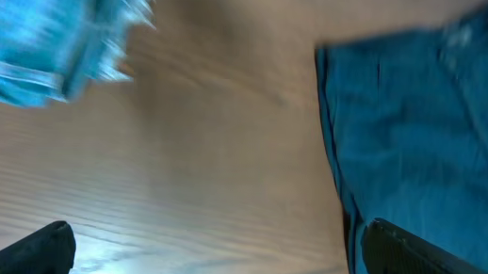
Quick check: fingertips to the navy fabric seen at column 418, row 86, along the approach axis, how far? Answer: Approximately 314 mm
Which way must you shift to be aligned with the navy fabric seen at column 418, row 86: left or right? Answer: Right
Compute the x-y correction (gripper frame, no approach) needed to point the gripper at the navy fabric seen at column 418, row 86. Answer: Right: 263 mm / down: 54 mm
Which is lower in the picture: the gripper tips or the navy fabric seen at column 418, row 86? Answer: The gripper tips
